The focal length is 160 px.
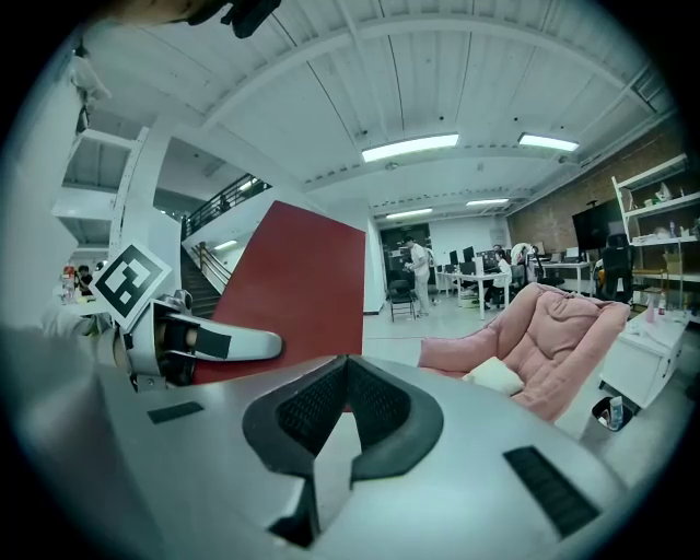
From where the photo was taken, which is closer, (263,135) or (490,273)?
(263,135)

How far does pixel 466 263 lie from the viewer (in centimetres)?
265.7

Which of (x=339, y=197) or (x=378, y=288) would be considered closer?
(x=339, y=197)

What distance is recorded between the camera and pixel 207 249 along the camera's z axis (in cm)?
440.4

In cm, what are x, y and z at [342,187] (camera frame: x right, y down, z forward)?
(-15.1, -190.0, 319.4)

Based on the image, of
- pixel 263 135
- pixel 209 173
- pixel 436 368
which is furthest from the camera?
pixel 209 173

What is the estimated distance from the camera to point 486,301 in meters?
2.811

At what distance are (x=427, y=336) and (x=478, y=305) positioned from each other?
1.673 meters

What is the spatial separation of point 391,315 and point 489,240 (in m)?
4.156

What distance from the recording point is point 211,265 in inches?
160.71

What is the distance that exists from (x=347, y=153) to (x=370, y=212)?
6.740ft

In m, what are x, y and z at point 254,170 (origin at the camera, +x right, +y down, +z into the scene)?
(-1.422, -1.610, 1.991)

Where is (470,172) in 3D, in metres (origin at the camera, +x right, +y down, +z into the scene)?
(2.453, -2.160, 2.569)

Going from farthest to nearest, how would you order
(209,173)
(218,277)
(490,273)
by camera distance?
(218,277)
(209,173)
(490,273)

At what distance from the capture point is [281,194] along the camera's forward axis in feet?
10.297

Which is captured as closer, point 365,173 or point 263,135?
point 263,135

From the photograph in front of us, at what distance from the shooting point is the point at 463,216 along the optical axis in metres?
4.455

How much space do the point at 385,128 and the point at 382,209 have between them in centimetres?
276.1

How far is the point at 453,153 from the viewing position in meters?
1.967

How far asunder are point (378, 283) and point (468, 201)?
3106 millimetres

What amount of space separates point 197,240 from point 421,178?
6837mm

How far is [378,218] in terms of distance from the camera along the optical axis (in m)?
4.784

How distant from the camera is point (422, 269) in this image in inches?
119.79
